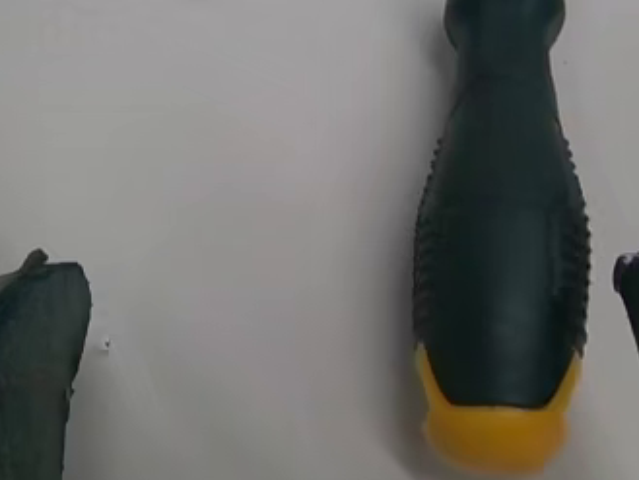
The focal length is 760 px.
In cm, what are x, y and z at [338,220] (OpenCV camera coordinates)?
(0.3, -0.3, 12.9)

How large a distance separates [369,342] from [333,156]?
3.4 cm

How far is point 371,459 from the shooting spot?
0.113 meters

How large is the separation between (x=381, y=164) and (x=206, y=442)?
5.6cm

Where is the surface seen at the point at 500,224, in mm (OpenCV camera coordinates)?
(25, -2, 106)

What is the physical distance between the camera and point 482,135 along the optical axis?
116 mm

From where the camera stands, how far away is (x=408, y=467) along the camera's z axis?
11.3cm

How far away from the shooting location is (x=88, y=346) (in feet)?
0.385

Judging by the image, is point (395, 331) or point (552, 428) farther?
point (395, 331)

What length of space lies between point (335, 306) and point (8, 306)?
0.195 ft

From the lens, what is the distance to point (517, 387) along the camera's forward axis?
98 millimetres

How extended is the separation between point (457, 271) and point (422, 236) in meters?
0.010

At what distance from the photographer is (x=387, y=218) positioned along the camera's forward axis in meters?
0.130

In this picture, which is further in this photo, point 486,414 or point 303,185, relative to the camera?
point 303,185

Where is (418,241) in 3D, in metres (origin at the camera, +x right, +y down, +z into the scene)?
(0.015, 0.000, 0.117)

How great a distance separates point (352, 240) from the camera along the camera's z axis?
12.8 cm

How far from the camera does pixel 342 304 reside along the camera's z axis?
0.403ft

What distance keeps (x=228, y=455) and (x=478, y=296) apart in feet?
0.143

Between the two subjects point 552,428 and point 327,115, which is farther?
point 327,115

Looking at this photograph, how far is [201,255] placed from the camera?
12.5 centimetres
